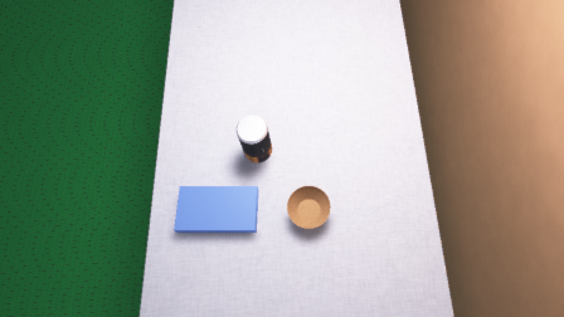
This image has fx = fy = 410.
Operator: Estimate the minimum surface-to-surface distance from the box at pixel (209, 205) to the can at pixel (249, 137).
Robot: 62 mm.
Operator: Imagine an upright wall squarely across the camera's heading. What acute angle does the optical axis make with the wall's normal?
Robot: 69°.
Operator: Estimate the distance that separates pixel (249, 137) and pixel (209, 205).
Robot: 177 mm.
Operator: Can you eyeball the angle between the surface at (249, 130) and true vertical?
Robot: 90°.
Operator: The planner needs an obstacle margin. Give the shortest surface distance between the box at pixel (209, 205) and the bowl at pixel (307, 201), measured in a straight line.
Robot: 67 mm.
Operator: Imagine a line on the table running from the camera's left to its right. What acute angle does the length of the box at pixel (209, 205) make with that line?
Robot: 1°.
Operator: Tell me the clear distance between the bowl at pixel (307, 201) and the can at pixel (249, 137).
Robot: 107 mm.
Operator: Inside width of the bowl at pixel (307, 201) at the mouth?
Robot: 90 mm.
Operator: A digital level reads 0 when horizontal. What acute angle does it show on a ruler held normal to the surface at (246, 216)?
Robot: 90°.
